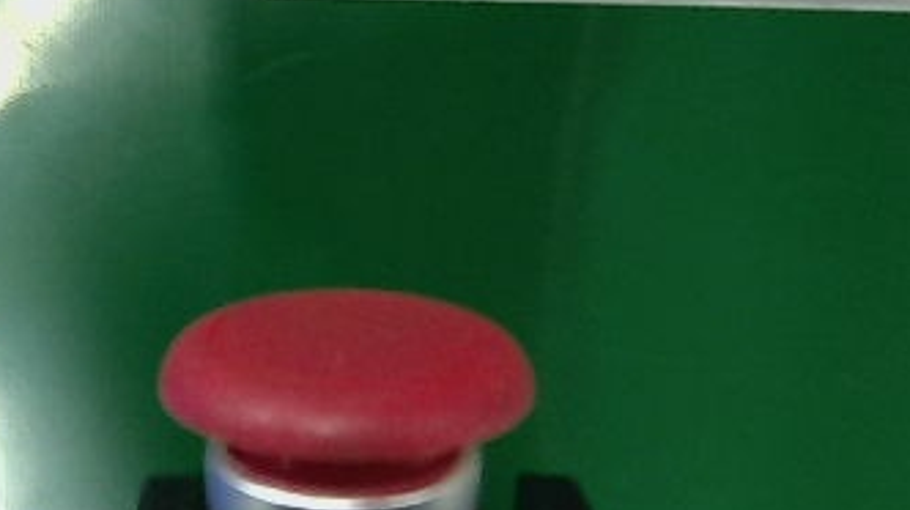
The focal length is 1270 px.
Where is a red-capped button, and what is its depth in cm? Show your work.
Pixel: (322, 387)
Edge pixels: (163, 387), (533, 387)
Span in the image = 533 - 163 = 370 px
Real span ≈ 4.4 cm
Distance = focal length · real span / span in the image = 1270 · 4.4 / 370 = 15.1 cm
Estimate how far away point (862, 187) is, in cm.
24.2
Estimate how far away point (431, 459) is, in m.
0.141
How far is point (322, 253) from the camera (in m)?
0.243
